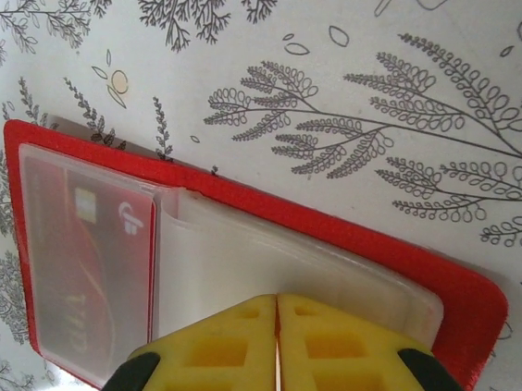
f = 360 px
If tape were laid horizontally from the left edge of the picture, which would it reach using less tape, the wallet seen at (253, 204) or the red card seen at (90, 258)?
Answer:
the red card
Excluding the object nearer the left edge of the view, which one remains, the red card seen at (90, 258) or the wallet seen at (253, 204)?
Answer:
the wallet
